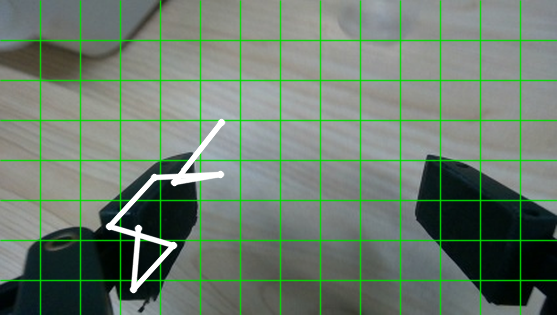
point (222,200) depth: 13.0 centimetres
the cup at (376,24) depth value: 19.0 centimetres
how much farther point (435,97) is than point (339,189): 2.6 centimetres
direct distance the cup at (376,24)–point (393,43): 2.2 centimetres
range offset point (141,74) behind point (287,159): 2.9 centimetres
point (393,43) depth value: 17.9 centimetres
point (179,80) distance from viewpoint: 16.6 centimetres
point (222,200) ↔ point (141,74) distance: 9.7 centimetres
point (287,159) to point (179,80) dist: 8.1 centimetres
